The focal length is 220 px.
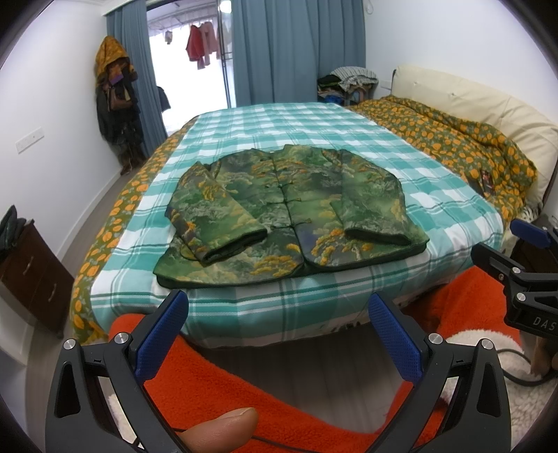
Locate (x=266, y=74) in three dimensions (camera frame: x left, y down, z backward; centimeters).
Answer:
(15.9, -191.1, -210.7)

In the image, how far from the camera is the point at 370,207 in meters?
0.452

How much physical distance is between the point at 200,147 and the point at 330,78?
2208 mm

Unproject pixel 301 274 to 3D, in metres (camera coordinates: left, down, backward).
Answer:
(-0.037, 0.074, -0.365)

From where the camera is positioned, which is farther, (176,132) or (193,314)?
(176,132)

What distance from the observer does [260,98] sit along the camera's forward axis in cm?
230.5

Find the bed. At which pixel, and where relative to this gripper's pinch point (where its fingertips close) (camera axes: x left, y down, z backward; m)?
(314,300), offset (-0.061, 0.084, -0.228)

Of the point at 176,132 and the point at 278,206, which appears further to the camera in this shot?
the point at 176,132

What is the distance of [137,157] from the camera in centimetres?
221.7

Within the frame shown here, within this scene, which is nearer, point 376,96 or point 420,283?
point 420,283

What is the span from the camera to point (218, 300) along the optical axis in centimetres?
34.5

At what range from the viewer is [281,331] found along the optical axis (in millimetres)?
376

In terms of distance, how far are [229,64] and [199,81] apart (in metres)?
1.214

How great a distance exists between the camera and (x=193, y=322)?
332 millimetres

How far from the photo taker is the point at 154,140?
2.298 meters

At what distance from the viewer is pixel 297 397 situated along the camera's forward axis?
0.570m

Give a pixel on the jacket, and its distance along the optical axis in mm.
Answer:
(289, 216), 476 mm

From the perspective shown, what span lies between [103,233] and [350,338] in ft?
3.084

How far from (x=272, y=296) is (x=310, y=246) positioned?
4.36 inches
